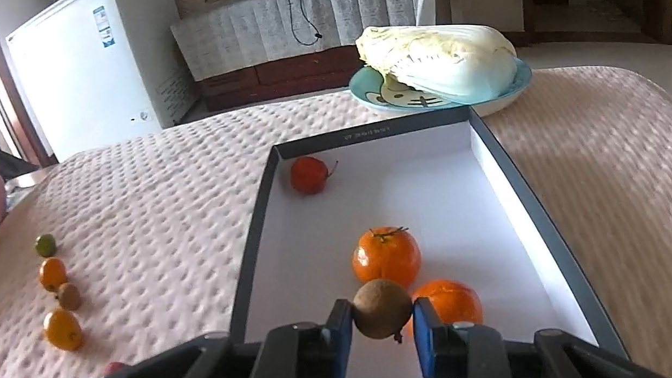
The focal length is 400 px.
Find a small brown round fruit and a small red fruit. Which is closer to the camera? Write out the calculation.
Small brown round fruit: at (382, 308), depth ~ 13.1 cm
Small red fruit: at (310, 174), depth ~ 32.2 cm
Depths: 13.1 < 32.2
Closer to the camera: small brown round fruit
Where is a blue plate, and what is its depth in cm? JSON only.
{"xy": [520, 86], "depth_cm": 37.8}
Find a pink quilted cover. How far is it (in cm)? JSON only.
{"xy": [157, 224], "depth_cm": 34.5}
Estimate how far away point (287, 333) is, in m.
0.089
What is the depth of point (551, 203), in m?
0.277
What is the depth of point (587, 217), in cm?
25.9
